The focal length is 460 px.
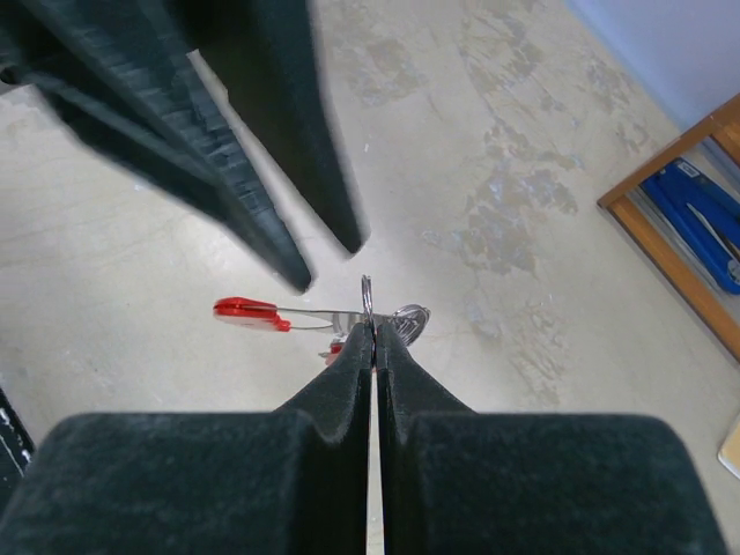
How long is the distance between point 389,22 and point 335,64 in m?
0.09

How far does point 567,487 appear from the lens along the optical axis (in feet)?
0.10

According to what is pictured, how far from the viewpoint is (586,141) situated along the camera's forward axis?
49.8 cm

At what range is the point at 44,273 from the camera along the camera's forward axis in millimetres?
386

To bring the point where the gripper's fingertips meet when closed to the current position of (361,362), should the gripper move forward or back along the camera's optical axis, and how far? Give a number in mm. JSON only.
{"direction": "back", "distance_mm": 44}

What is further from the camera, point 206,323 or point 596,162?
point 596,162

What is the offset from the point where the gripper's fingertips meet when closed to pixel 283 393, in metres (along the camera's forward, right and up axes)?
(0.237, -0.079, -0.078)

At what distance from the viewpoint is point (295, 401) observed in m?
0.08

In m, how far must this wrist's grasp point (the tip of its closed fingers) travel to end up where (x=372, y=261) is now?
0.28

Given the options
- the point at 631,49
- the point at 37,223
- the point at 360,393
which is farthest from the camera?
the point at 631,49

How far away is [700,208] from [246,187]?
0.50 m

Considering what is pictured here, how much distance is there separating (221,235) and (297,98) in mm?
338

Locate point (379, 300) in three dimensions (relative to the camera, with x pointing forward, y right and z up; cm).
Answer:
(41.9, 0.2, -1.5)

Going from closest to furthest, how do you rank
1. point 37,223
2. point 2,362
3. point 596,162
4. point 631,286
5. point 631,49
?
point 2,362
point 37,223
point 631,286
point 596,162
point 631,49

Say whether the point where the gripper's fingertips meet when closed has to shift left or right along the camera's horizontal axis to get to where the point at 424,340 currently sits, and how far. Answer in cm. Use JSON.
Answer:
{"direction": "right", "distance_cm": 4.4}

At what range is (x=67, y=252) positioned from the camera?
0.39 meters

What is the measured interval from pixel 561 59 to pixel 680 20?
0.408 ft

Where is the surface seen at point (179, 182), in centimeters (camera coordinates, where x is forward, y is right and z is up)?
(12.2, -5.4, 2.7)

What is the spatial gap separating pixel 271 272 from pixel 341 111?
18.5 centimetres

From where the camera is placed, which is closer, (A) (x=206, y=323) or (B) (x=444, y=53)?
(A) (x=206, y=323)

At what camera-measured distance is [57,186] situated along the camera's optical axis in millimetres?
407

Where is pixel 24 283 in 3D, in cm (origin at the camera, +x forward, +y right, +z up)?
(38.2, -30.0, 0.0)

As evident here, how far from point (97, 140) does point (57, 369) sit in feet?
1.08

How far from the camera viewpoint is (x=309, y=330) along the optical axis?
40.3cm

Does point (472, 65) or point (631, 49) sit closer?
point (472, 65)

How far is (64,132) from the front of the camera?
0.42 metres

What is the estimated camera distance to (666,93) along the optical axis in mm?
533
